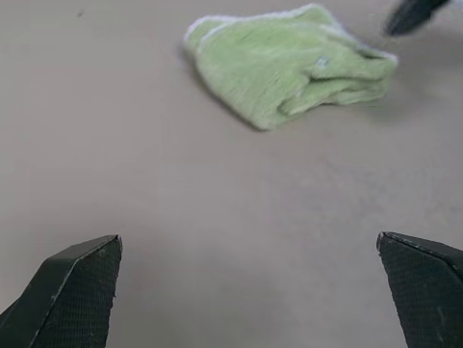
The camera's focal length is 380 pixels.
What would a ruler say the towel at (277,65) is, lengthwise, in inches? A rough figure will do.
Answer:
7 inches
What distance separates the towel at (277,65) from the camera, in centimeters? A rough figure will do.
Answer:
30 centimeters
